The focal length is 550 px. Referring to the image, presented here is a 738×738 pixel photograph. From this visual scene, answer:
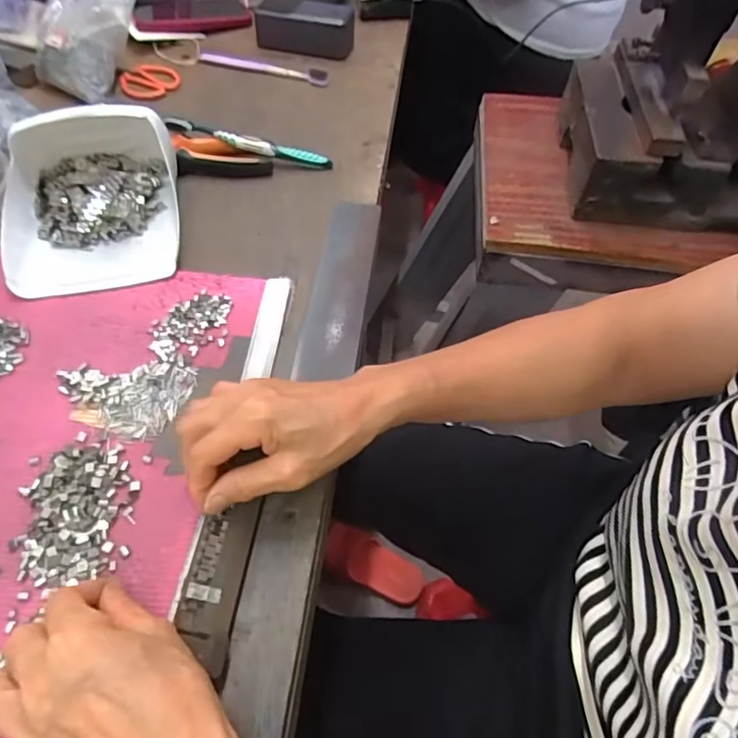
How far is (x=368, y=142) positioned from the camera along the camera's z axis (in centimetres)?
61.8

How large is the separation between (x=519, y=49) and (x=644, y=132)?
0.519 m

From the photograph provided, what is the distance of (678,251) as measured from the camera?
590mm

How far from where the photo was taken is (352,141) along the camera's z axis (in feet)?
2.015

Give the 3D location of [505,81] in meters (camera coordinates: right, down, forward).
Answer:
(0.261, -0.554, 1.044)

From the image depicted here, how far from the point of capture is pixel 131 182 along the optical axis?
1.699ft

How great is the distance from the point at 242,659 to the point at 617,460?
0.398m

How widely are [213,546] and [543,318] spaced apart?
0.275 m

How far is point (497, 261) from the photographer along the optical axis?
61.1cm

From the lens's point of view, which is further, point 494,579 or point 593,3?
point 593,3

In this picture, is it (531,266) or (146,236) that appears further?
(531,266)

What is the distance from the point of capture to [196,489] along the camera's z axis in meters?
0.330

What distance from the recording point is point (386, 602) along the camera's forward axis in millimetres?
1001

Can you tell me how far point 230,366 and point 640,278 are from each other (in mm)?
448

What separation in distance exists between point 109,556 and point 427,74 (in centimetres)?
93.8

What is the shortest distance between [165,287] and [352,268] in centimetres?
16.7

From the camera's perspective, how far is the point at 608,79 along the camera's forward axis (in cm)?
66.0

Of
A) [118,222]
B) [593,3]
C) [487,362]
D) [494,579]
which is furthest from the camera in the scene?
[593,3]

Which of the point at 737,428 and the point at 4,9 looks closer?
the point at 737,428

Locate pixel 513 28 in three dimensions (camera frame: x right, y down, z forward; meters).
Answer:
(0.252, -0.599, 0.947)

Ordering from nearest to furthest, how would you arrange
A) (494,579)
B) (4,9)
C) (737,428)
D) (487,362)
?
(737,428) < (487,362) < (494,579) < (4,9)

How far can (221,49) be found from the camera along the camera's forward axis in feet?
2.341

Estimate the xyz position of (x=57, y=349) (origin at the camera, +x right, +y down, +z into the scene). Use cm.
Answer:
(-24.9, -1.6, 42.6)
